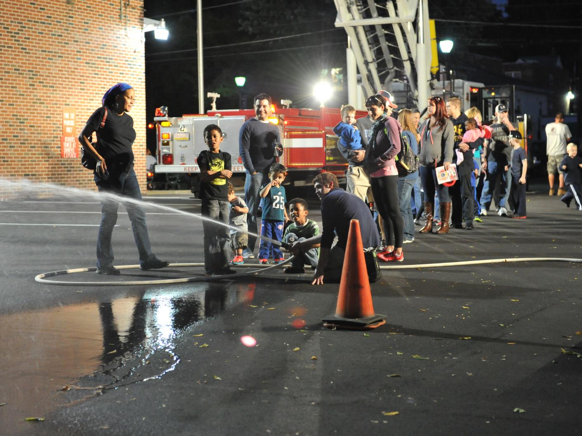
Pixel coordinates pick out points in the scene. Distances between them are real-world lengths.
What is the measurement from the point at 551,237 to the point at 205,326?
272 inches

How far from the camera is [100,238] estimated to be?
844 cm

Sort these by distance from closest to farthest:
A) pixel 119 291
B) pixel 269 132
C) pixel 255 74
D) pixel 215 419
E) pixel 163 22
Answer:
1. pixel 215 419
2. pixel 119 291
3. pixel 269 132
4. pixel 163 22
5. pixel 255 74

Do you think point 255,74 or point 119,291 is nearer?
point 119,291

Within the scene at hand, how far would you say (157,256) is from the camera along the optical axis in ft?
32.2

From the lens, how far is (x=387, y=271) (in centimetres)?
845

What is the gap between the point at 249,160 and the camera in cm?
939

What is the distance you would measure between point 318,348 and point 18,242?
23.1ft

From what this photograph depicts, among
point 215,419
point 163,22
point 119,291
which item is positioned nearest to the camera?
point 215,419

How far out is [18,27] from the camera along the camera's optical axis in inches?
752

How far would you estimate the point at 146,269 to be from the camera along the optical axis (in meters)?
8.63

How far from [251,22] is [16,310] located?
33.9 metres

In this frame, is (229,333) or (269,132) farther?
(269,132)

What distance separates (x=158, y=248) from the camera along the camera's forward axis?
10563 millimetres

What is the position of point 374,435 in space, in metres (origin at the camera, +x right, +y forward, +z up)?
(0.37, 3.70, -0.97)

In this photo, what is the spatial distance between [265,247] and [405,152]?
201cm

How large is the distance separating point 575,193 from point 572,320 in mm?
10148

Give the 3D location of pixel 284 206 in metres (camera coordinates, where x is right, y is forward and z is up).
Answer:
(-0.07, 9.26, 0.13)

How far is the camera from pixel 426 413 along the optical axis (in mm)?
3983

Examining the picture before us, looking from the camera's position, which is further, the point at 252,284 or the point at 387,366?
the point at 252,284

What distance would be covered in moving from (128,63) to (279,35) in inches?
706

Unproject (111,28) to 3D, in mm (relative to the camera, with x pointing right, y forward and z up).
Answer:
(-4669, 21427, 4953)

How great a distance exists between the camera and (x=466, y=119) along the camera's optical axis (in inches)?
499
